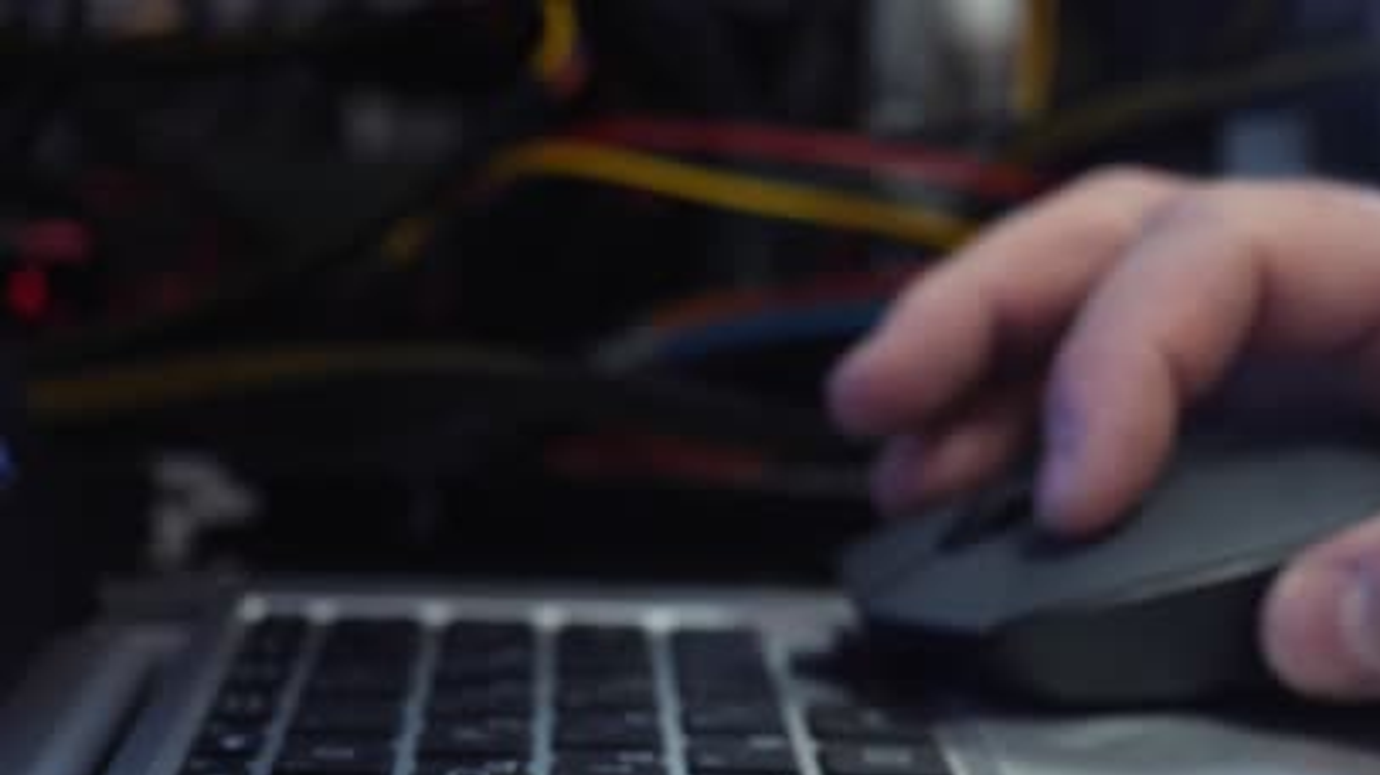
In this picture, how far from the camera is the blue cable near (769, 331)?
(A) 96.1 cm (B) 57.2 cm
B
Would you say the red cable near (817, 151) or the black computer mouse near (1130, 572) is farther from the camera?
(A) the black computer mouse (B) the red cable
B
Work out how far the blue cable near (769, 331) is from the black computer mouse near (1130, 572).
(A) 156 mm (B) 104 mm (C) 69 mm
A
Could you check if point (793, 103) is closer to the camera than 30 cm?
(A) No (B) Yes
A
